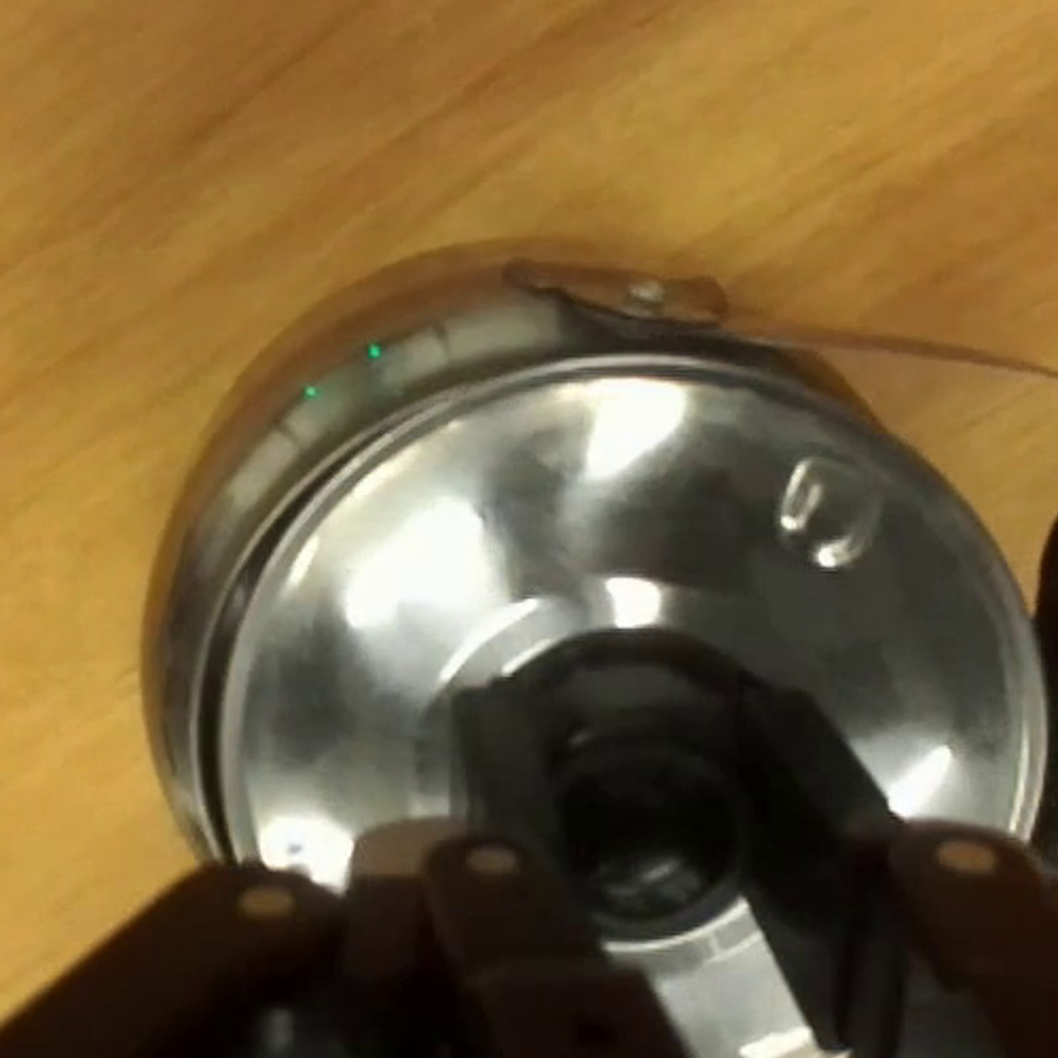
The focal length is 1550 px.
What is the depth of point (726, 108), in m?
0.242
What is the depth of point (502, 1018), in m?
0.098
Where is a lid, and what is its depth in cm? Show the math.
Position in the image: (612, 489)
Edge pixels: (228, 639), (1013, 578)
Size in pixels = √((1013 - 228)² + (639 - 578)²) = 787 px
Physical size ≈ 9.1 cm
Depth = focal length · physical size / size in pixels = 1550 · 9.1 / 787 = 17.9 cm
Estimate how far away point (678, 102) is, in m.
0.242
